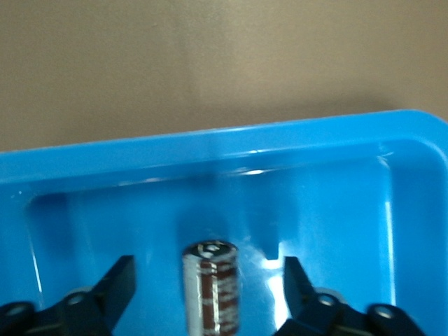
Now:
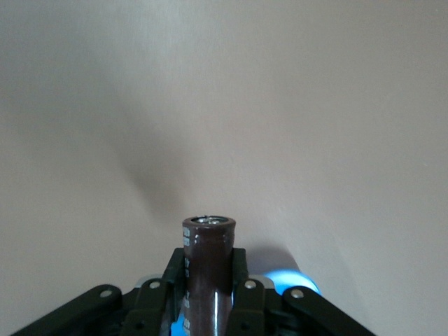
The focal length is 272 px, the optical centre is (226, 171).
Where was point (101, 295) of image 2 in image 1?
on the gripper
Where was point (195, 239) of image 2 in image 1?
moved
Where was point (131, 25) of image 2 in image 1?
out of view
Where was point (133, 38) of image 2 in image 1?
out of view
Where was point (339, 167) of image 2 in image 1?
out of view
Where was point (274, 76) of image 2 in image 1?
out of view
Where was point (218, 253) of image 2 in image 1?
moved
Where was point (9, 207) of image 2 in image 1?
out of view
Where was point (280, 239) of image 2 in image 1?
[408, 94]
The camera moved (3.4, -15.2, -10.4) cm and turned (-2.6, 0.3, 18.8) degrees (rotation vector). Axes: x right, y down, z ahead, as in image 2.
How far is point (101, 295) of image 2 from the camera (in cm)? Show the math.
Match in image 1: it moves with the camera, so can't triangulate
Depth ≈ 10.9 cm
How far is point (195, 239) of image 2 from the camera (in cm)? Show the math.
Match in image 1: it moved, so can't triangulate
Depth ≈ 13.8 cm
